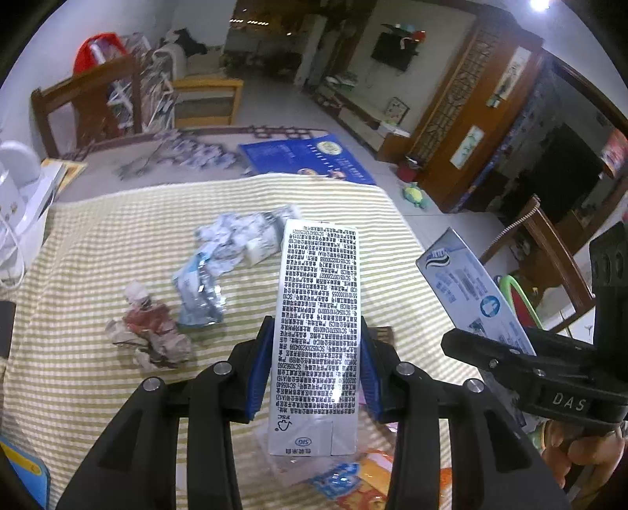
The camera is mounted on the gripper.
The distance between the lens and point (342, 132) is 263cm.
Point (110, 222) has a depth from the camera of 25cm.
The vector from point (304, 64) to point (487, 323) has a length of 508cm.
